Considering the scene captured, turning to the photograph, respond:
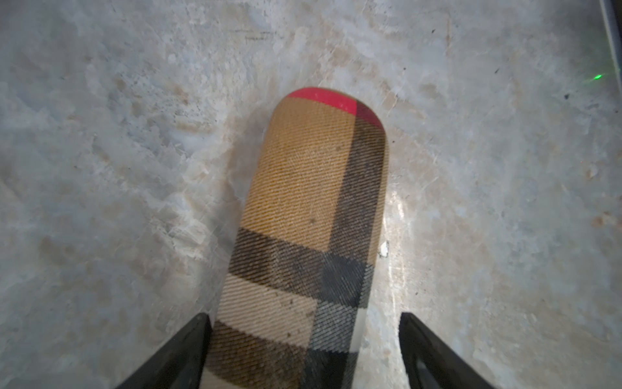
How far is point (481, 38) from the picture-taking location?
0.487ft

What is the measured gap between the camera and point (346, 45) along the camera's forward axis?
138 millimetres

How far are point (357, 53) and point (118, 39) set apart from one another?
0.462ft

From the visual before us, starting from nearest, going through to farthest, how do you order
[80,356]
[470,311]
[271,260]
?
[271,260]
[80,356]
[470,311]

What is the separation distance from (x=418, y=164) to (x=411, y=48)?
7.3cm

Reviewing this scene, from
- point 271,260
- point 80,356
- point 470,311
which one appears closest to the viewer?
point 271,260

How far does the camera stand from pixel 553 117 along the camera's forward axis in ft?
0.480

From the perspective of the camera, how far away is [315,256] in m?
0.084

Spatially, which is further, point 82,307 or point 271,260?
point 82,307

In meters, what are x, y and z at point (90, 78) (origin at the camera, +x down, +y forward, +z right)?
(-0.062, 0.121, -0.120)

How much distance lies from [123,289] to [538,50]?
29.3cm

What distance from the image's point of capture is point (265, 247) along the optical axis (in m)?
0.082

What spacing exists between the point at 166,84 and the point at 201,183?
0.058 m

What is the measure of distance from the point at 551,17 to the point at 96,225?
0.318 meters

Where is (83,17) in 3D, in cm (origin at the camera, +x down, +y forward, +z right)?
(-9.7, 12.5, -12.7)

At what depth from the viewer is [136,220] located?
0.115 metres

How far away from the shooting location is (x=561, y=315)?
0.430 feet

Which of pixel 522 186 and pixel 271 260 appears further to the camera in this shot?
pixel 522 186

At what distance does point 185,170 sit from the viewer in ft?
0.392

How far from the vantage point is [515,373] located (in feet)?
0.408

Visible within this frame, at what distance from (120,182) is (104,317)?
0.210 feet

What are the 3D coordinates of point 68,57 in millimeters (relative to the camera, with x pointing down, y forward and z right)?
(-74, 121, -133)

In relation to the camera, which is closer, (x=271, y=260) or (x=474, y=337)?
(x=271, y=260)
